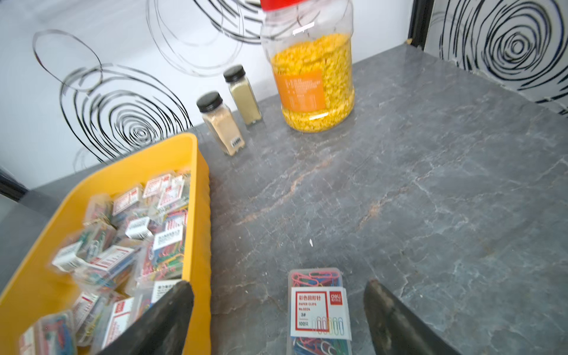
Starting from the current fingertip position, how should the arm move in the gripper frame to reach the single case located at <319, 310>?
Shift 1.4 in right, 3.4 in down and 1.7 in forward.

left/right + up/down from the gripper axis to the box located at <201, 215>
The sideways and vertical offset from the gripper's axis to the box located at <201, 215> is 4.0 in left and 2.8 in down.

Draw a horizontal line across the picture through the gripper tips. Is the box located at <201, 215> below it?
No.

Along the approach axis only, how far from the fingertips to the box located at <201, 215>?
That'd be 5.9 in.

